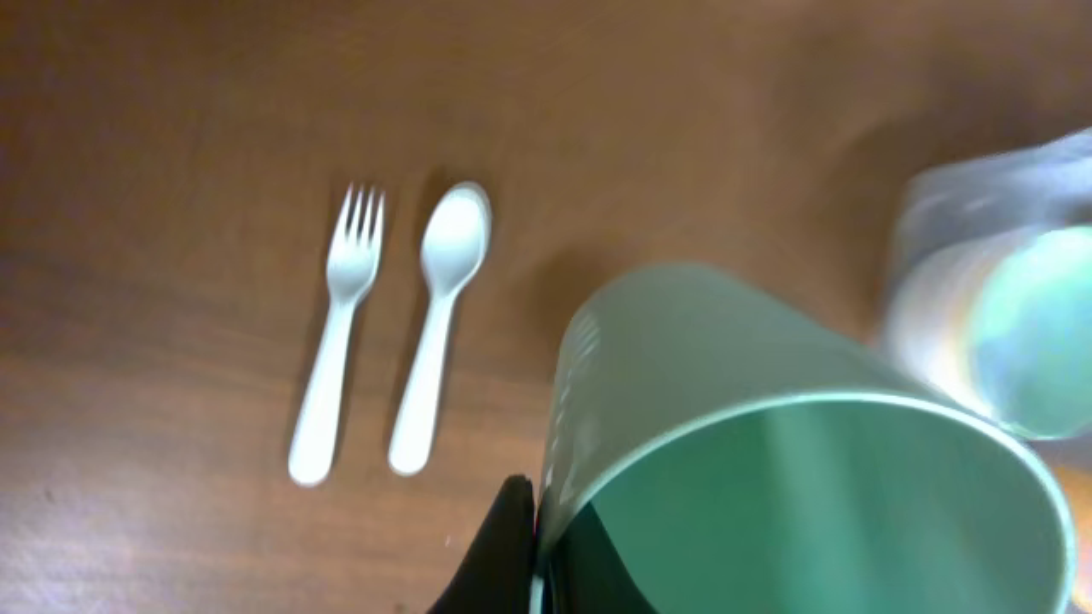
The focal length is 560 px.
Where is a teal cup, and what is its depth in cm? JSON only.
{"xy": [775, 483], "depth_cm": 13.8}
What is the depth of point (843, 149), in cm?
34.6
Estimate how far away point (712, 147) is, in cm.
33.1
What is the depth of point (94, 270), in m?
0.280
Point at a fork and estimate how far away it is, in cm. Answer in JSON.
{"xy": [359, 237], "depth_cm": 29.7}
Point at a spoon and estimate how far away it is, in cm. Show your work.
Position in the image: (456, 232)
Edge pixels: (392, 468), (472, 182)
Size in the image = sqrt((472 - 392)**2 + (468 - 182)**2) = 297 px
Actual size ~ 16.8 cm
Depth = focal length * actual size / size in the image = 560 * 16.8 / 297 = 31.7 cm
